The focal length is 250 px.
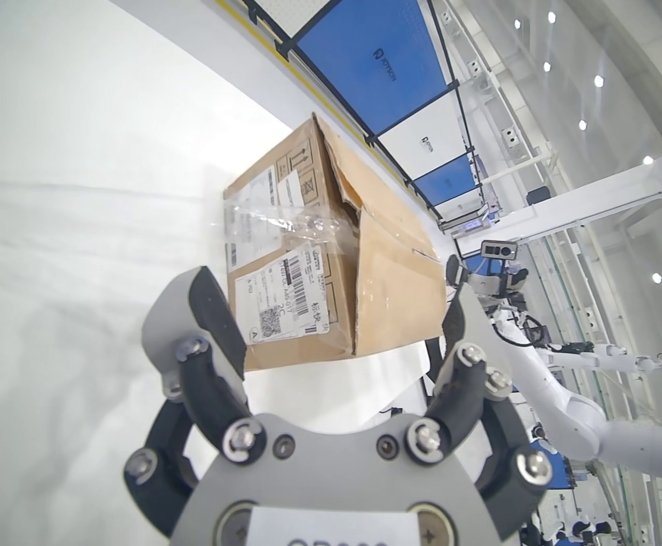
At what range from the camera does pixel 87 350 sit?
0.575ft

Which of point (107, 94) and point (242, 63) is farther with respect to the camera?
point (242, 63)

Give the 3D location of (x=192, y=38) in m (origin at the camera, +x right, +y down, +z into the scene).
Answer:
(-0.750, -1.210, 1.184)

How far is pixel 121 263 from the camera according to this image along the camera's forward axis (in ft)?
0.69

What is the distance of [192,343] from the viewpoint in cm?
8.0

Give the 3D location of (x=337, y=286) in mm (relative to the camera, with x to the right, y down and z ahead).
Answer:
(0, 11, 198)

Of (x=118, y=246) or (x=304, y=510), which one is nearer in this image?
(x=304, y=510)

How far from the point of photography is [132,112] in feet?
0.83

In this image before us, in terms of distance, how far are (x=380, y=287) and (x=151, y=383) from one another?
217mm

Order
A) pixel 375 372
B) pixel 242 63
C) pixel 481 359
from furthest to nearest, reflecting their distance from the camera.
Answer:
1. pixel 242 63
2. pixel 375 372
3. pixel 481 359

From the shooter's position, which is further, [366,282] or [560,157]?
[560,157]

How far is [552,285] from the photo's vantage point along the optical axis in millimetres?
5230

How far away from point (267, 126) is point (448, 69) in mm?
2707

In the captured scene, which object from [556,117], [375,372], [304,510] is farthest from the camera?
[556,117]

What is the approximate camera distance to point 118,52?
0.832 ft

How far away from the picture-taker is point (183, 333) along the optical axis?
82 millimetres

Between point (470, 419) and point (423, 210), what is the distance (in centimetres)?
465.3

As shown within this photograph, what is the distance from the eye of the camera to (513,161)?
191.57 inches

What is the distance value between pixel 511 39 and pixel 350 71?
16.553ft

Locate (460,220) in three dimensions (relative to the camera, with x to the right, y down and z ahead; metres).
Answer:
(2.487, -1.073, 4.987)

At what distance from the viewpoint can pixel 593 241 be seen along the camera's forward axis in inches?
186.17

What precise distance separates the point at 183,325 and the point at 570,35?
21.198 ft

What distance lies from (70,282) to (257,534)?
0.24 meters
